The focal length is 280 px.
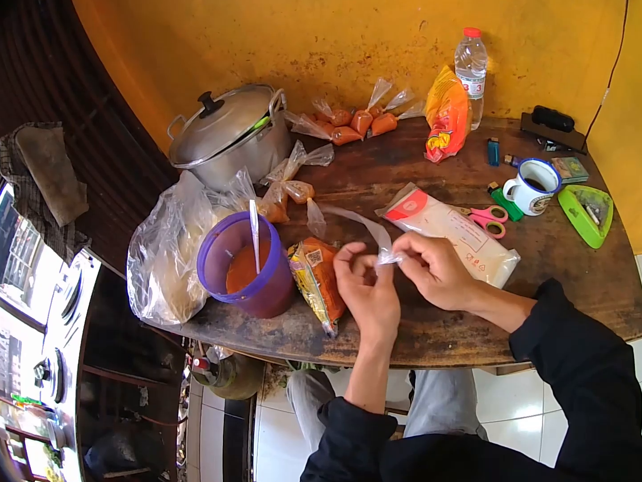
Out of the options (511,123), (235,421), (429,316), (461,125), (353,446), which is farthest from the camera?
(235,421)

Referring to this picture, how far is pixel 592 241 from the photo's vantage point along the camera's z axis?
0.281 metres

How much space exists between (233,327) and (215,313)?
46 mm

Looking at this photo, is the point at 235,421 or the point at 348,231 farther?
the point at 235,421

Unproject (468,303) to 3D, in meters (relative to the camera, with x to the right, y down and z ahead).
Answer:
(0.162, 0.071, 0.271)

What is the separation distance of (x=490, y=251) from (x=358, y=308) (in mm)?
202

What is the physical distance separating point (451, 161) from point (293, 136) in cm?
32.7

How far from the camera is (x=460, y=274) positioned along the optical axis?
27.3cm

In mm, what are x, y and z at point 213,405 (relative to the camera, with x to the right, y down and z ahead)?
(-560, 791, 1104)

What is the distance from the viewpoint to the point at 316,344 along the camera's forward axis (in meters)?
0.364

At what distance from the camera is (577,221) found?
304mm

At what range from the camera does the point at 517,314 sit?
0.818 ft

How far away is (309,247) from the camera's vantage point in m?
0.328

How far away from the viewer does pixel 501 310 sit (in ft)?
0.840

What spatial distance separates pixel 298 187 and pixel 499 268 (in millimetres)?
348

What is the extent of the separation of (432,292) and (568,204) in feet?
1.046

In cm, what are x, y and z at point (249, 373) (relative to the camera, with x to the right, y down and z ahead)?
(-30.4, 52.3, 98.8)

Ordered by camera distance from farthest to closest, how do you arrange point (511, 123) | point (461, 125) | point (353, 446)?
point (511, 123) → point (461, 125) → point (353, 446)

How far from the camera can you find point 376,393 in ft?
0.949

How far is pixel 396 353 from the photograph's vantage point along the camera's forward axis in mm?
325

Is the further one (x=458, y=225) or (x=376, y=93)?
(x=376, y=93)

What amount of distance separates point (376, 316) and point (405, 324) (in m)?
0.077

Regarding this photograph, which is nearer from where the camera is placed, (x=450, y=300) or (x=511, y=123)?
(x=450, y=300)
